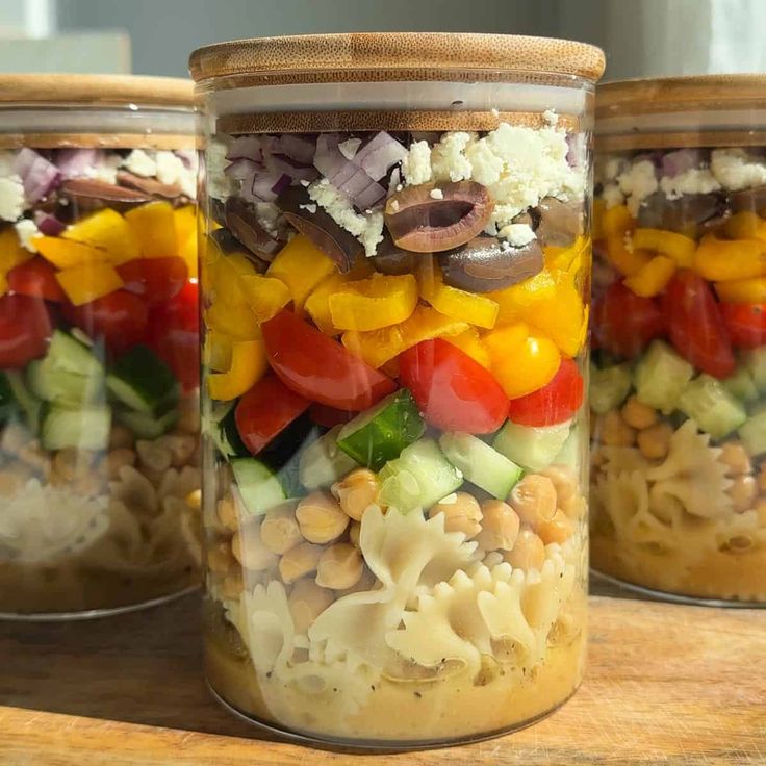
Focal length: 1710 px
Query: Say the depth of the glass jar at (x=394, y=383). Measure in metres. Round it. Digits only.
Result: 0.41
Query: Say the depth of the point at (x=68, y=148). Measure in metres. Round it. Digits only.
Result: 0.48
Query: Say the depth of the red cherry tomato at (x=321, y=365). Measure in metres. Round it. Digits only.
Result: 0.41
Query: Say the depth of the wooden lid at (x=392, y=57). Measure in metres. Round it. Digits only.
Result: 0.39
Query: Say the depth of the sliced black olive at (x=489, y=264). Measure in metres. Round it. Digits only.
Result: 0.40
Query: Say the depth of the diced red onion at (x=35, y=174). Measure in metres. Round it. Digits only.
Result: 0.48
